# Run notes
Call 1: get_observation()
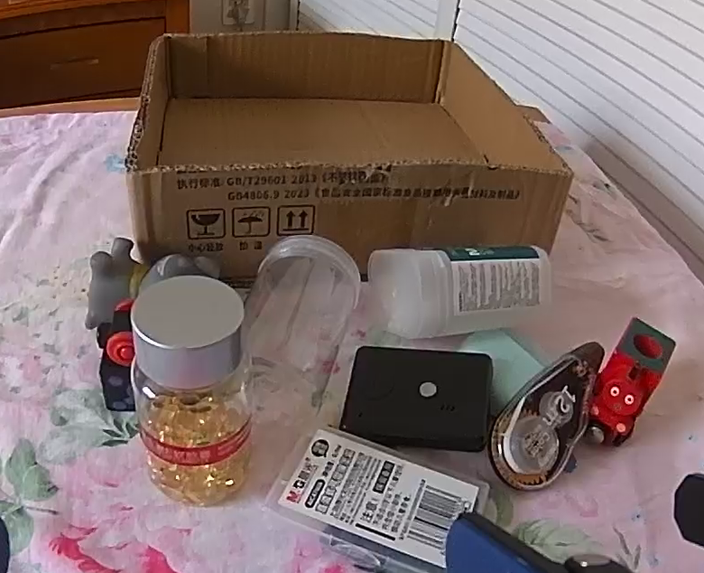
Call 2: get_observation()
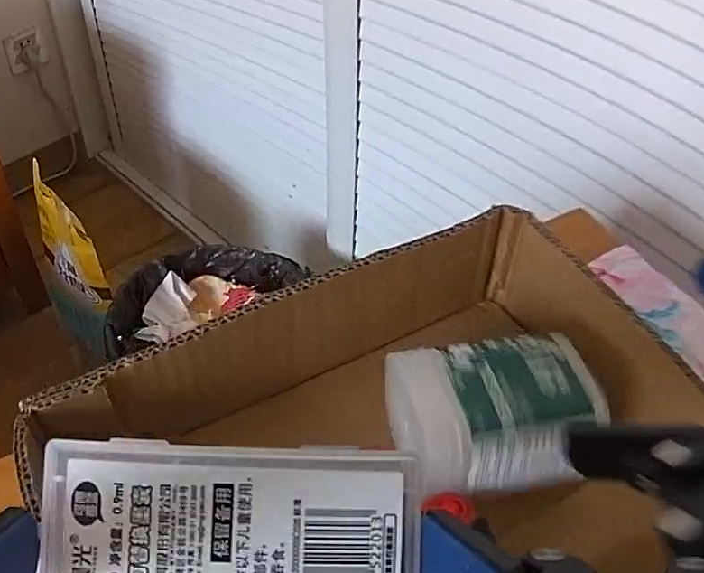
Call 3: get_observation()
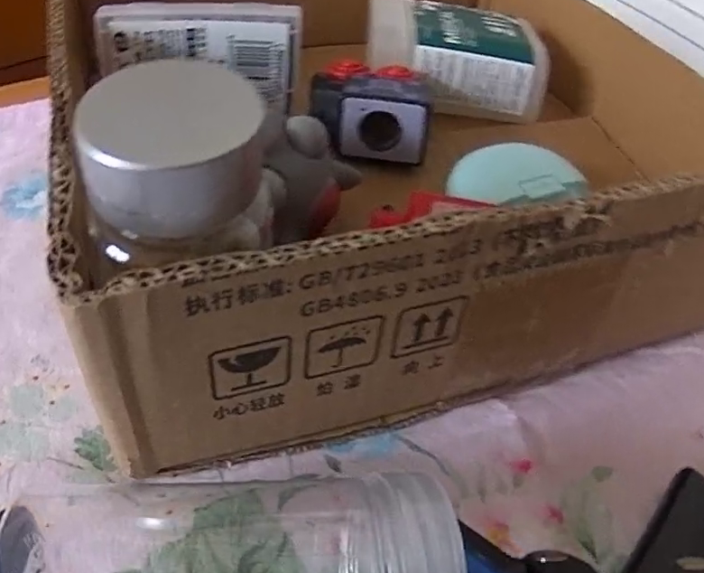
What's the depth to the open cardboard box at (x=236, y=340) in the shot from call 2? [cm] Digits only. 27.8
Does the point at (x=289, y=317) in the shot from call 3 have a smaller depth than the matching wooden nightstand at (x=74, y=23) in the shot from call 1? yes
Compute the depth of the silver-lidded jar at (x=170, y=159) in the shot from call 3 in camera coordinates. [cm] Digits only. 12.3
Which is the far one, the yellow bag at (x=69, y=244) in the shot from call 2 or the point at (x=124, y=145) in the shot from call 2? point at (x=124, y=145) in the shot from call 2
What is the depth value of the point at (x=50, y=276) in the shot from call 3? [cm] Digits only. 13.2
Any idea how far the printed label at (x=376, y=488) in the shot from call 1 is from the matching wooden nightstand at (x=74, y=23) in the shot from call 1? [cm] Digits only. 113.5
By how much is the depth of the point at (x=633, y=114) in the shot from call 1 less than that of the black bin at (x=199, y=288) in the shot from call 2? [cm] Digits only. 15.6
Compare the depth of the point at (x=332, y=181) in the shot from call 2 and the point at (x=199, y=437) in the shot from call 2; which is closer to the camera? point at (x=199, y=437) in the shot from call 2
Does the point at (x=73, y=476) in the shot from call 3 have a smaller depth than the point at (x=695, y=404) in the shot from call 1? yes
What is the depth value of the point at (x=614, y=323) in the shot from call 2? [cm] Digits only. 28.6
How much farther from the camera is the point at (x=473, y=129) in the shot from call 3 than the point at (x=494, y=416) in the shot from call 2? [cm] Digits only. 4.3
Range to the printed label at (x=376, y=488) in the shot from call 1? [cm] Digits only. 27.6
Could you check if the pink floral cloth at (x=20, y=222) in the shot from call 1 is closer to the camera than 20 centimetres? no
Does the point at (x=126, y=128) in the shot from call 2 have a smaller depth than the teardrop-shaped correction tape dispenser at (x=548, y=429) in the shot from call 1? no
